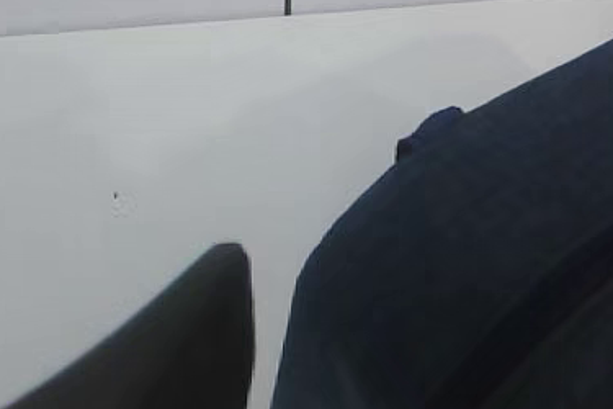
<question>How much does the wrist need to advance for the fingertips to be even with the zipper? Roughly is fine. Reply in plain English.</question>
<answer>6 cm from the fingertips.</answer>
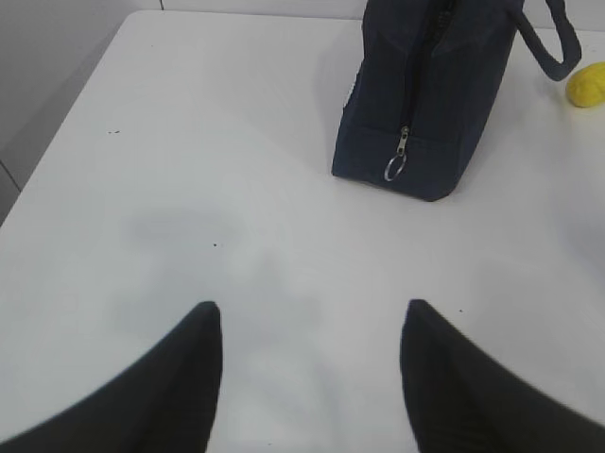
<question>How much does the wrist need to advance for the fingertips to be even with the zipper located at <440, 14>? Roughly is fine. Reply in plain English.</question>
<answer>25 cm from the fingertips.</answer>
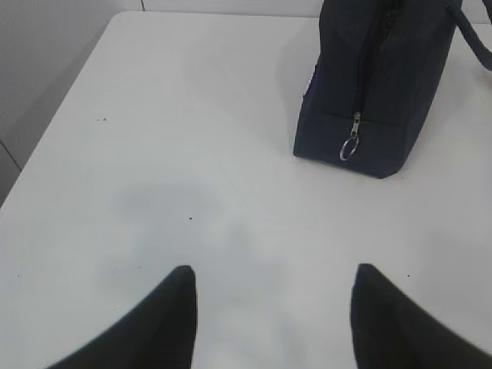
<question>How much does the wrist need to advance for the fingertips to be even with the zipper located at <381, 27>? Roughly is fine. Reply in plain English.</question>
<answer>24 cm from the fingertips.</answer>
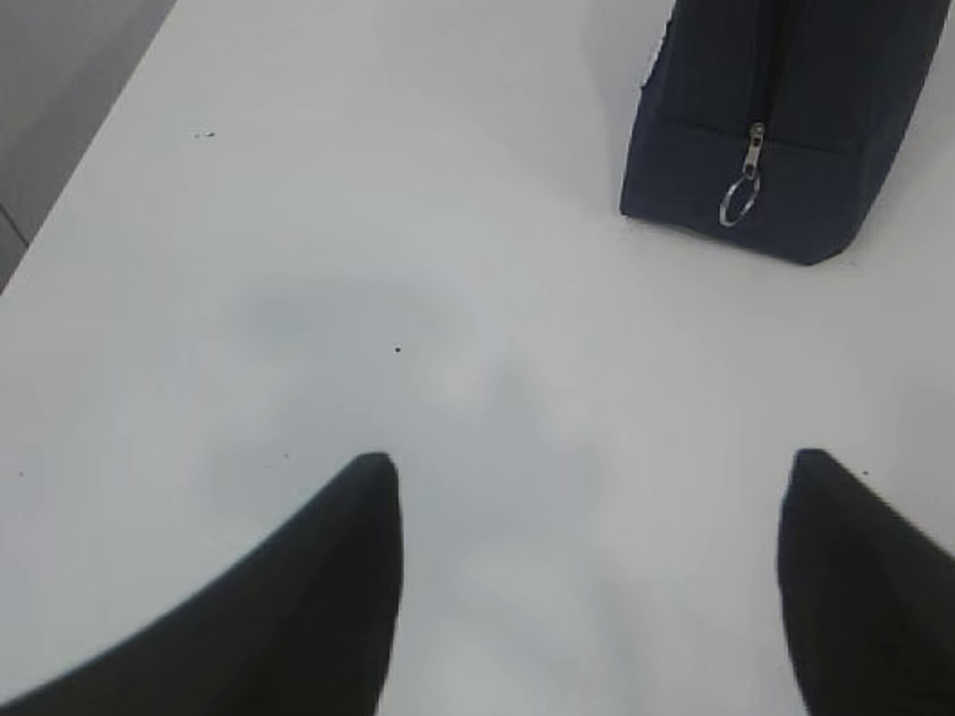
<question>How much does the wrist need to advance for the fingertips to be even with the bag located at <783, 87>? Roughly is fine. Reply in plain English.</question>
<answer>24 cm from the fingertips.</answer>
